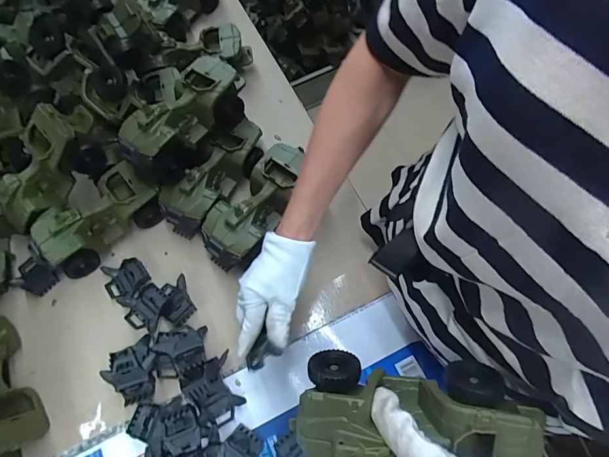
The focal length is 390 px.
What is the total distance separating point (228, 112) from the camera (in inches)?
21.64

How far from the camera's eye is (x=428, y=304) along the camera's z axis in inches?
14.84

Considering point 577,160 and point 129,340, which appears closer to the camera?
point 577,160

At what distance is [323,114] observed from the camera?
1.302ft

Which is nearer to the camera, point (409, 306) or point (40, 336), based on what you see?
point (409, 306)

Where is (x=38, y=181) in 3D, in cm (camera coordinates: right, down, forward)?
(-36.3, -6.4, 53.2)

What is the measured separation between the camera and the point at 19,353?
20.19 inches

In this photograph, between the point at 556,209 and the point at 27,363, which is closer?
the point at 556,209

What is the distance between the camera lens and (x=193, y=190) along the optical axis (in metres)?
0.522

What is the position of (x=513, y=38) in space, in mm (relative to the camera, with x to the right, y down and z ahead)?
(104, -95, 194)

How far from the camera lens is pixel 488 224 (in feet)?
0.778

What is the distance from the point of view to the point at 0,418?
0.435 metres

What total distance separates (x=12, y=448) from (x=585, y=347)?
1.800 feet

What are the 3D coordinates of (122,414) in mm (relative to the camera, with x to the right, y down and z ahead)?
(-223, 228, 476)

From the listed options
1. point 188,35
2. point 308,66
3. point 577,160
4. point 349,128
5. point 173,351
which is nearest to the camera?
point 577,160

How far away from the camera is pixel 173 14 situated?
66.8 centimetres

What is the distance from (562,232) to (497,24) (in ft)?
0.378

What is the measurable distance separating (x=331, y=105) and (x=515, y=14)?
214 mm

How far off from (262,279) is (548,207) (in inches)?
11.06

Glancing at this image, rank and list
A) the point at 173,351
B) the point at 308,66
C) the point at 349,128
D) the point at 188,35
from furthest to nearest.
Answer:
1. the point at 308,66
2. the point at 188,35
3. the point at 173,351
4. the point at 349,128

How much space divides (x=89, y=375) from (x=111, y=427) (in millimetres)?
72

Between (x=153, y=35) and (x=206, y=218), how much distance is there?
0.315m

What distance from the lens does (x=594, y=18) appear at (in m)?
0.161
